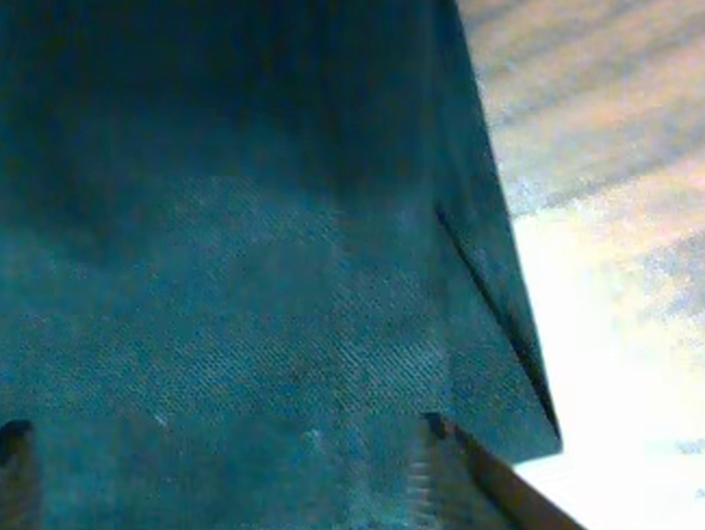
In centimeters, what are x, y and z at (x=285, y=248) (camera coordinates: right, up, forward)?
(-1.2, 0.3, 12.7)

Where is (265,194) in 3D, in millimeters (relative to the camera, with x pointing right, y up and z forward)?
(-15, 12, 121)

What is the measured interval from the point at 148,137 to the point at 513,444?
0.10 m

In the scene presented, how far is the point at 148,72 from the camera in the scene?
10.9cm

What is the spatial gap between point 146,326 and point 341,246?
0.04m

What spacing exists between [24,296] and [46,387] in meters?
0.02

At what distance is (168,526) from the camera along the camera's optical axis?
158 millimetres

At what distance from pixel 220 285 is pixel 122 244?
2.0 cm

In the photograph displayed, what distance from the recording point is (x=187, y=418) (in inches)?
5.66

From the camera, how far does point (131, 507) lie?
0.505 feet

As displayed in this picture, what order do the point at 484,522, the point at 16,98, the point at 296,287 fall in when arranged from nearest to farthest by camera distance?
the point at 484,522
the point at 16,98
the point at 296,287

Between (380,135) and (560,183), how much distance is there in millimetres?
32

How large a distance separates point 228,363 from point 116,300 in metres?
0.03

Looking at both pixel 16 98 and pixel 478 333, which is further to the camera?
pixel 478 333

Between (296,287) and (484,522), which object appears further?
(296,287)

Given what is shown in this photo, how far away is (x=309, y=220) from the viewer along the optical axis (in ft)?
0.41

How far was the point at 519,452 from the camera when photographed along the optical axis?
15.5 cm

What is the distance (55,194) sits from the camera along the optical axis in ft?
0.38

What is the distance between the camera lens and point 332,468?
6.03 inches

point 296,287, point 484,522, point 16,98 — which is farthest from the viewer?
point 296,287

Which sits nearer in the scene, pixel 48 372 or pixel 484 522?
pixel 484 522

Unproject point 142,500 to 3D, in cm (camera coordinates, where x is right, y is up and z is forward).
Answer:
(-4.7, -5.2, 15.3)

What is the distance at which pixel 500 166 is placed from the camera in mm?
124
